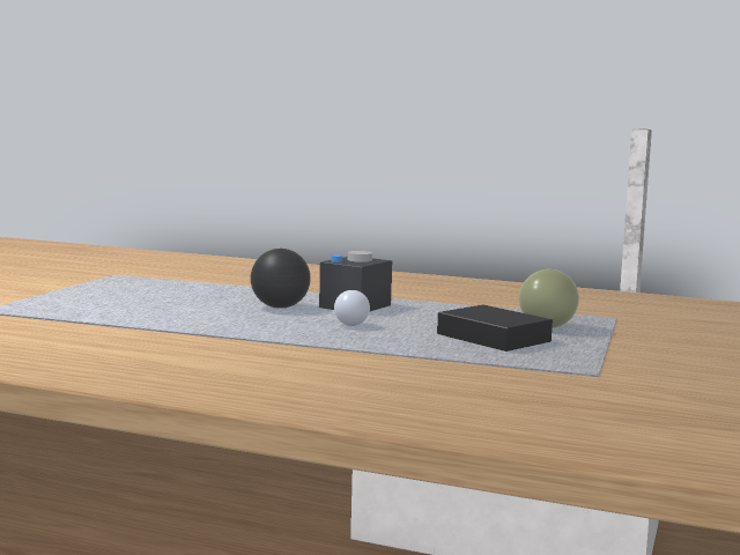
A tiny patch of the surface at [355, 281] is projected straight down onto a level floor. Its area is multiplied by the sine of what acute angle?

~0 deg

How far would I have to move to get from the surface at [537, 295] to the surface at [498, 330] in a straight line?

~10cm

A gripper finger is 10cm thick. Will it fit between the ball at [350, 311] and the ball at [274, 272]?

no

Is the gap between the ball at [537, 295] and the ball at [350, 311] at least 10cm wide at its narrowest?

yes

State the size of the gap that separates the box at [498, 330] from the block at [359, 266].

~13cm

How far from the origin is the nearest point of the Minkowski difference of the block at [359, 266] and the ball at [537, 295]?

~17cm

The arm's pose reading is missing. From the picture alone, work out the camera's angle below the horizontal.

~10 deg

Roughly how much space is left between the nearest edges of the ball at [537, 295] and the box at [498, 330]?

~2cm

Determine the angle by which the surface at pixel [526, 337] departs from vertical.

~0 deg

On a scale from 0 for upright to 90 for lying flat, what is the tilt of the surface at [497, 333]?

~1 deg

